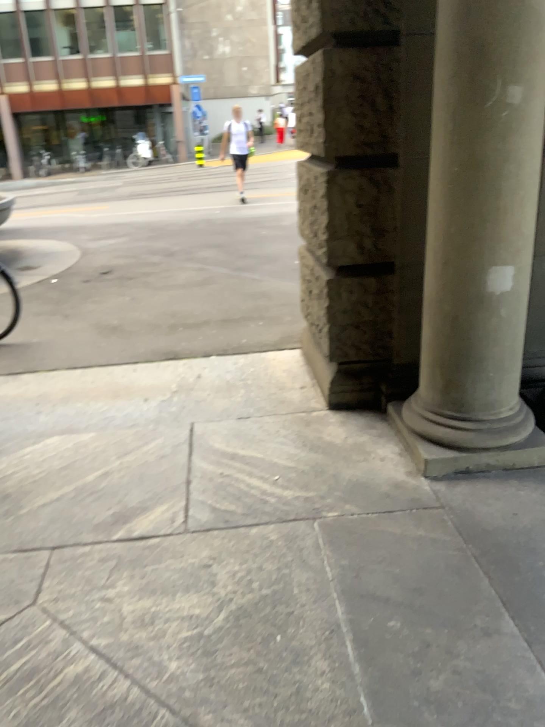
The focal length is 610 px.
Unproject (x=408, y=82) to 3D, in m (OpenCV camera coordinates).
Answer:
(0.62, -1.23, 2.76)

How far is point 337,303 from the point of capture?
3092 millimetres

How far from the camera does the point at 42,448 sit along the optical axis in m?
3.01

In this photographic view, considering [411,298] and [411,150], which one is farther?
[411,298]

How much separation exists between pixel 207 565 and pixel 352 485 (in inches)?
28.5

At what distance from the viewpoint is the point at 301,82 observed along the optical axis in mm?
2766

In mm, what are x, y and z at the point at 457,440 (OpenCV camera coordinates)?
(801, 365, 2633)

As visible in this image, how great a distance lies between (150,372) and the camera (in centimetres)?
390

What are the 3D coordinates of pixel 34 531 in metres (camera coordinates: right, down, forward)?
(-0.92, 0.68, 2.38)

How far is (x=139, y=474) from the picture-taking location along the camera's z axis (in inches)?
107

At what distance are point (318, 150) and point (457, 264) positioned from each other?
944mm

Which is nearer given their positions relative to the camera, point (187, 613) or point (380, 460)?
point (187, 613)

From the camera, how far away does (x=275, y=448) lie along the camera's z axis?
2.88 metres

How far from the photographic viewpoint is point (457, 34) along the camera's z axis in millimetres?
2150

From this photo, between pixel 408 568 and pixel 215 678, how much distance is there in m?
0.75

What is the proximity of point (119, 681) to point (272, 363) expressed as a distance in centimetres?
239

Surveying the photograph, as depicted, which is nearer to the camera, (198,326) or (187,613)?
(187,613)

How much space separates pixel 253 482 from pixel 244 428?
19.6 inches

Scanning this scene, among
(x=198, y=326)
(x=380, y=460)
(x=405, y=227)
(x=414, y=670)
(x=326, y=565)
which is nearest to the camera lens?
(x=414, y=670)

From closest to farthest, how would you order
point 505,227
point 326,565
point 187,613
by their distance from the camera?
point 187,613 → point 326,565 → point 505,227

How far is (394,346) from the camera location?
3.18m

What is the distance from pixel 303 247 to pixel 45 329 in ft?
8.17

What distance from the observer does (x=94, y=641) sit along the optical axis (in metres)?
1.84
